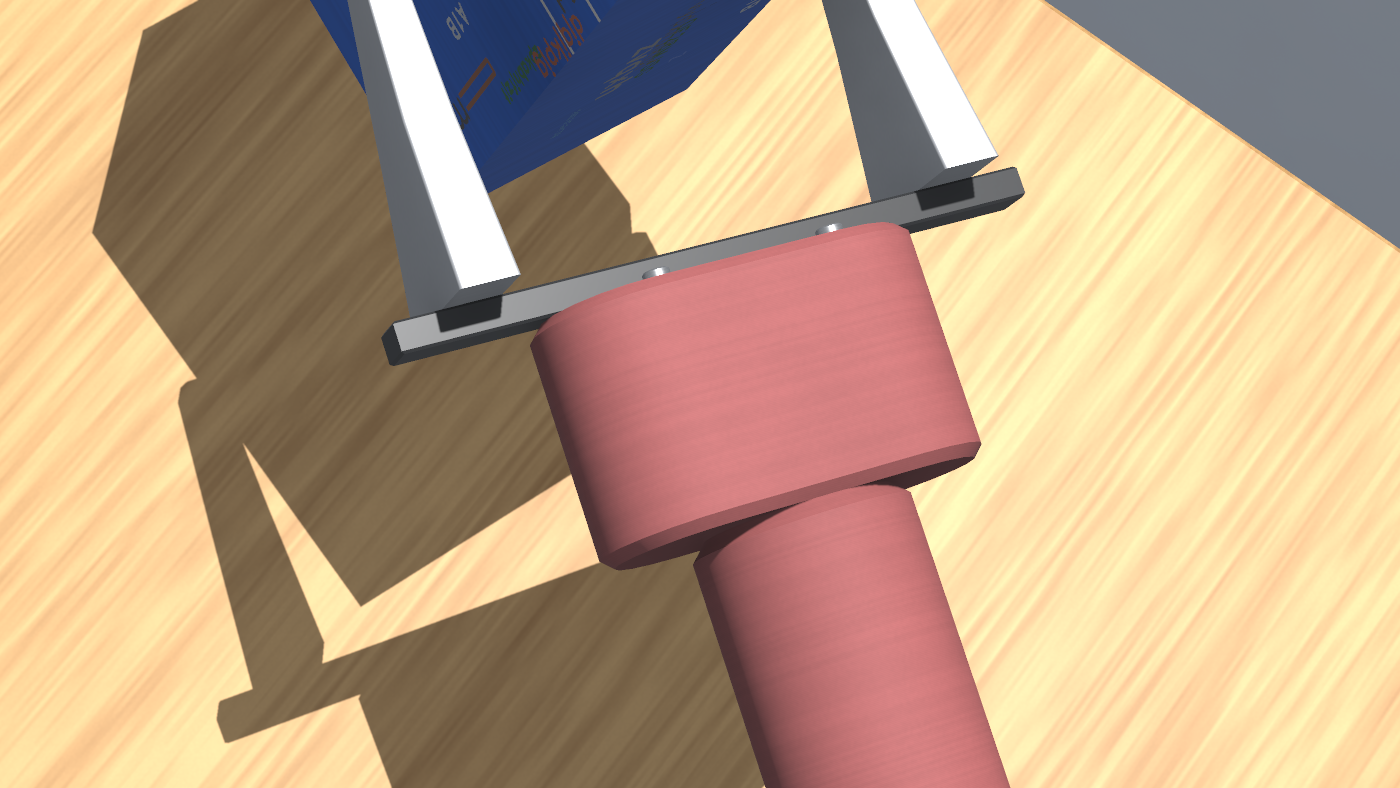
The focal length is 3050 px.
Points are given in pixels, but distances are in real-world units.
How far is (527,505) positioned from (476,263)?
149 millimetres

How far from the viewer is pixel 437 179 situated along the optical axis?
523 millimetres

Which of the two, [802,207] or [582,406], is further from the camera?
[802,207]

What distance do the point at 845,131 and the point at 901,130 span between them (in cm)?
13.6

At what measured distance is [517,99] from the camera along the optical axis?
56.2 centimetres

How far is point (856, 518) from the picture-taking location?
1.721ft

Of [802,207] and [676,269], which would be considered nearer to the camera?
[676,269]

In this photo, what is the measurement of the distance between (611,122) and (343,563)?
110 millimetres

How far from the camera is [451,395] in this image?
666 millimetres

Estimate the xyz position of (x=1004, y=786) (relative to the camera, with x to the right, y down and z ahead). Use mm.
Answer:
(53, 68, 528)

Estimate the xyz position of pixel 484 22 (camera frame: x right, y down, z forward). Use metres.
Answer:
(-0.039, -0.068, 0.558)

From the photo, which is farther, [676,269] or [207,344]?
[207,344]

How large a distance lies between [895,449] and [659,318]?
4.7 cm

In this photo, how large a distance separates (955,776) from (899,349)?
0.247 feet

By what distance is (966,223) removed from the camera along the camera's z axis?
27.27 inches

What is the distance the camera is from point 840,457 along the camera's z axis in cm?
52.7

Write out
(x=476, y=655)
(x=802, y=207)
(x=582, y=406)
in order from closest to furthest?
(x=582, y=406), (x=476, y=655), (x=802, y=207)

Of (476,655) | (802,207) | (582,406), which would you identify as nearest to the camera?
(582,406)

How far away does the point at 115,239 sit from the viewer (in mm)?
669

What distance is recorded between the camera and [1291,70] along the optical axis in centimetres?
110.9

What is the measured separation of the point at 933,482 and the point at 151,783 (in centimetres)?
18.0

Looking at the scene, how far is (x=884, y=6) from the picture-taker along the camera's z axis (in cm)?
56.2

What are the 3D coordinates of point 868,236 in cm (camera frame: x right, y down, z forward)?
(3.0, -2.8, 54.0)
